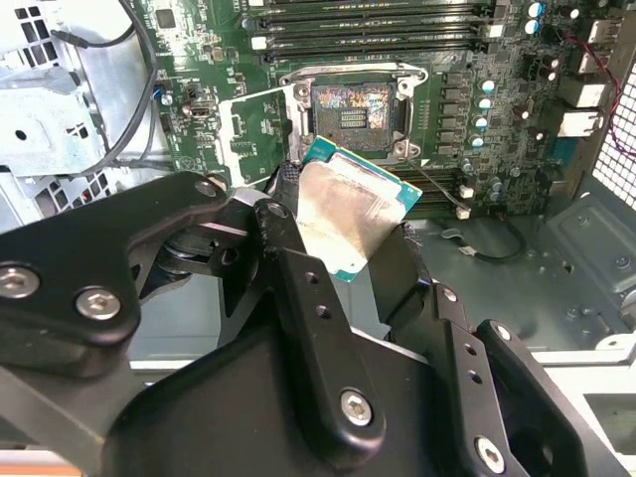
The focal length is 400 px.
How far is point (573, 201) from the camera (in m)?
0.285
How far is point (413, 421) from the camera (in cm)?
7.4
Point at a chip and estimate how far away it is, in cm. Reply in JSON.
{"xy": [166, 20], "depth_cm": 25.4}
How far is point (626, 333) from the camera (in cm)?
20.5
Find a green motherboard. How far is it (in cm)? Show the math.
Location: (442, 86)
Edge pixels: (160, 108), (599, 108)
Apparent size = 599 − 160 = 439 px
Actual size ≈ 30.2 cm
Depth = focal length × actual size ÷ apparent size = 400 × 30.2 ÷ 439 = 27.5 cm
